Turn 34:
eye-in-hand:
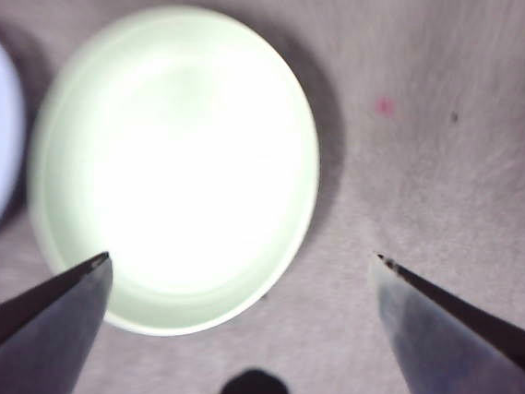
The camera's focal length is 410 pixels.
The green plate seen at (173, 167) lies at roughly twenty-eight centimetres from the camera.
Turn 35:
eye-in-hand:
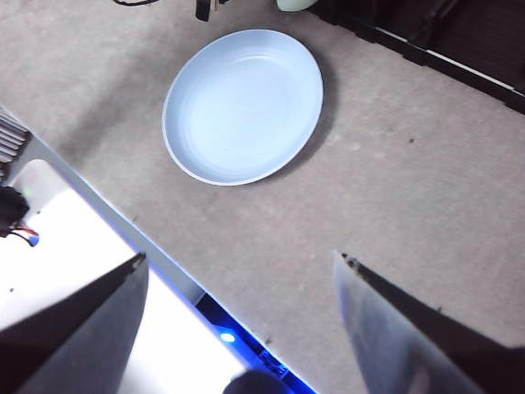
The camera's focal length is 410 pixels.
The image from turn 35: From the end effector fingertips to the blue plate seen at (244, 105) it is thirty-nine centimetres.
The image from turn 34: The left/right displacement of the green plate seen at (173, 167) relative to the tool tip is five centimetres left.
